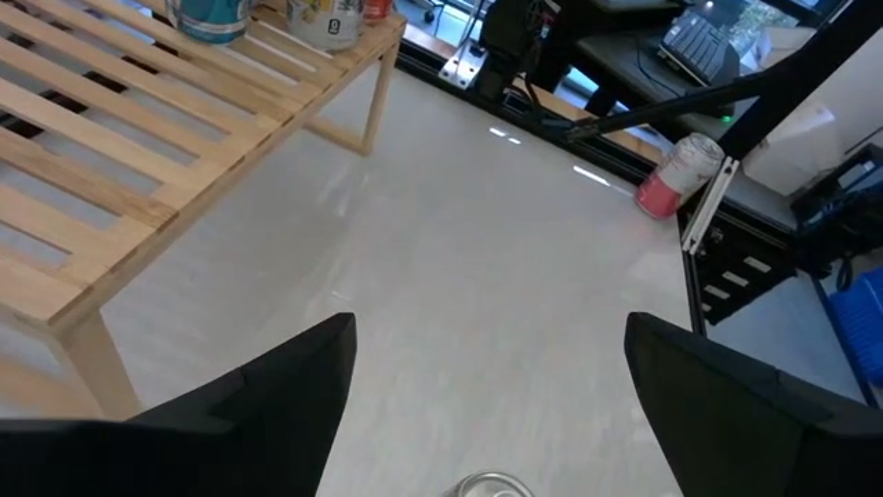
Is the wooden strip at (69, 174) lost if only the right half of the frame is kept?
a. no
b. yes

b

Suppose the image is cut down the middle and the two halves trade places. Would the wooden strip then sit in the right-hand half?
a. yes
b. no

a

